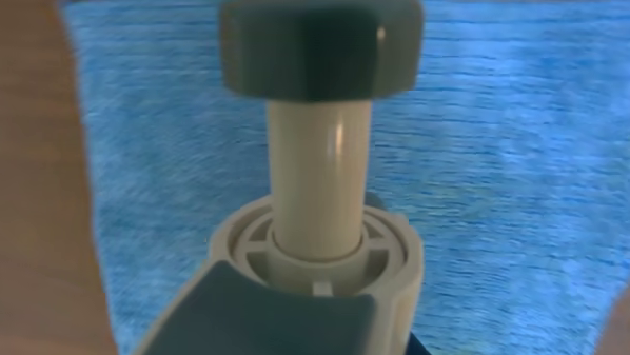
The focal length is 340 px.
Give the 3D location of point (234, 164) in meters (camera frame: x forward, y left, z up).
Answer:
(0.182, 0.043, 0.007)

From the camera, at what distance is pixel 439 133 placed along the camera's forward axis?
0.549 feet

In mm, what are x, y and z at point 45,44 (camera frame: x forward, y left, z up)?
(175, 143, 71)

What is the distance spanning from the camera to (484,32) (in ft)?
0.503

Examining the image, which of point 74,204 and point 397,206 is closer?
point 397,206

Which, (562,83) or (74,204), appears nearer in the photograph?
(562,83)

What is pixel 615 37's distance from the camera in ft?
0.475

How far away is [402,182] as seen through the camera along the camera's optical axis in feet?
0.578

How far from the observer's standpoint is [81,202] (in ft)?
0.652

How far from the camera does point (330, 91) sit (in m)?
0.069

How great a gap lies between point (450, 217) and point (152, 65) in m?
0.172

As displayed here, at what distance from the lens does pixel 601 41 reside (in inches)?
5.78

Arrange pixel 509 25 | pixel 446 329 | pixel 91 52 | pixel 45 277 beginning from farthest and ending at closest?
pixel 45 277 > pixel 446 329 > pixel 91 52 > pixel 509 25

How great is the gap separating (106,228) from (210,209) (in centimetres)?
7.0

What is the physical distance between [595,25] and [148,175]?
0.224 meters

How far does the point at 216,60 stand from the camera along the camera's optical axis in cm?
16.8

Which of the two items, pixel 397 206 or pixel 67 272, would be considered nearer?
pixel 397 206

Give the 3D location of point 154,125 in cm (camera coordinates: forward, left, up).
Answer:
(18.1, 8.7, 2.8)

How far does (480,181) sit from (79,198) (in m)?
0.225

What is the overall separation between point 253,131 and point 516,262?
15.4 cm

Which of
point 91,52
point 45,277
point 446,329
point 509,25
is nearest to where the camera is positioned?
point 509,25

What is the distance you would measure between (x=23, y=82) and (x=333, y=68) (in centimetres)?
20.4

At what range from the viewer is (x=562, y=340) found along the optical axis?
0.192m
